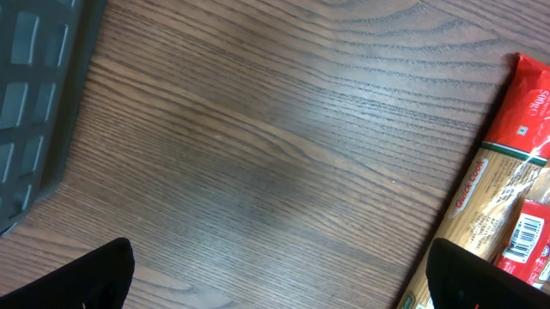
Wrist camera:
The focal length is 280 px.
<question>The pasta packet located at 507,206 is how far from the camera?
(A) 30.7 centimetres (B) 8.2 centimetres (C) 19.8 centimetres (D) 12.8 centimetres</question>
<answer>(C) 19.8 centimetres</answer>
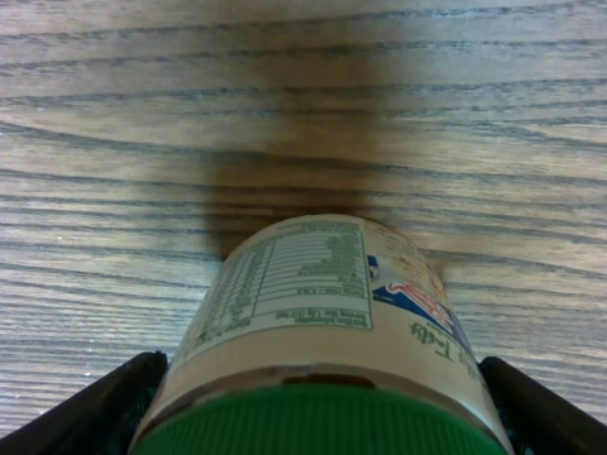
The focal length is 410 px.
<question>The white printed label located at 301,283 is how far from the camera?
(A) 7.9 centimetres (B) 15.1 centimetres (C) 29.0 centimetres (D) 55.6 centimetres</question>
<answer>(A) 7.9 centimetres</answer>
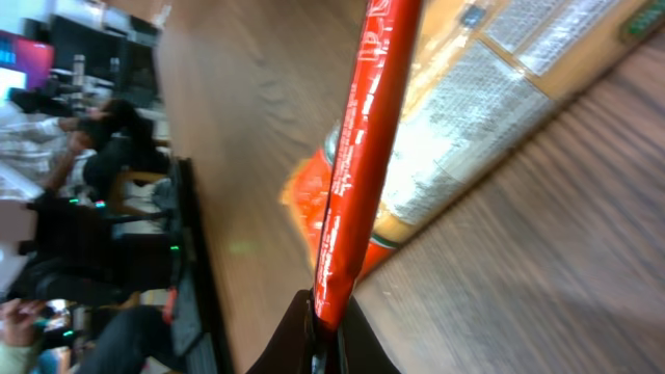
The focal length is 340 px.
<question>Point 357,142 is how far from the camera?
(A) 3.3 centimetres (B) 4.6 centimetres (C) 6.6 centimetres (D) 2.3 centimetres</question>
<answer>(C) 6.6 centimetres</answer>
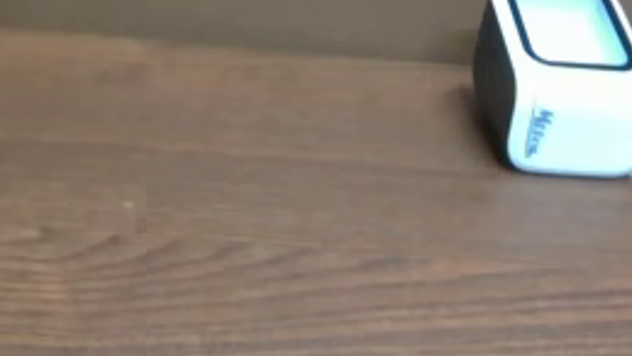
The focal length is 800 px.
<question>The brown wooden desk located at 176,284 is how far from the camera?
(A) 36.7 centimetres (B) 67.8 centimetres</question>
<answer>(A) 36.7 centimetres</answer>
